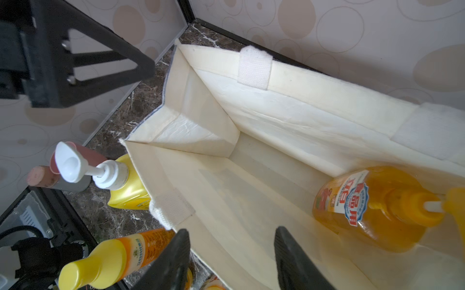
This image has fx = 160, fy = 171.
* **horizontal and vertical end effector correction for the yellow cap at column 97, row 270:** left: 166 mm, down: 132 mm
